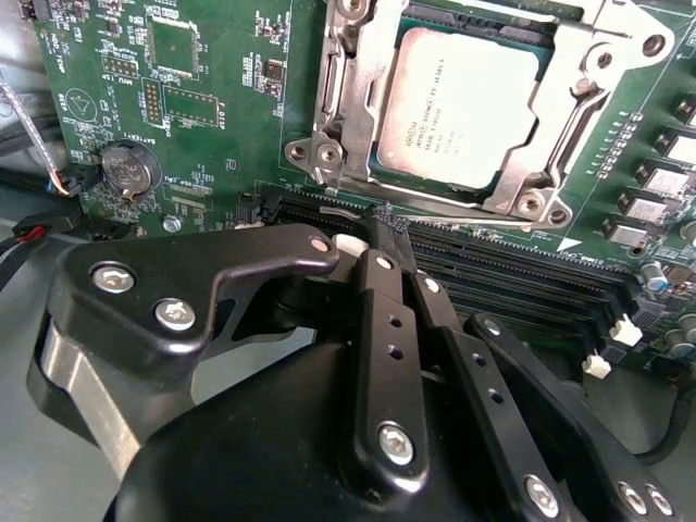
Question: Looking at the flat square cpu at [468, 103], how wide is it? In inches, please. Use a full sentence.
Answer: The true width of the flat square cpu at [468, 103] is 1.7 in.

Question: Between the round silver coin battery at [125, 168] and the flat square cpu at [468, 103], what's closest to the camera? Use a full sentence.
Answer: Of the round silver coin battery at [125, 168] and the flat square cpu at [468, 103], the shallower in depth is the flat square cpu.

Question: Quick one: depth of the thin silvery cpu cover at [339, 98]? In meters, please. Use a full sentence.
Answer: The thin silvery cpu cover at [339, 98] sits 0.135 m from the camera.

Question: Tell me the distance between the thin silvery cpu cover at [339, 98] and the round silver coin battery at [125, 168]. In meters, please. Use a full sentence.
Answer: Taking depth into account, the thin silvery cpu cover at [339, 98] and the round silver coin battery at [125, 168] are 0.091 m apart.

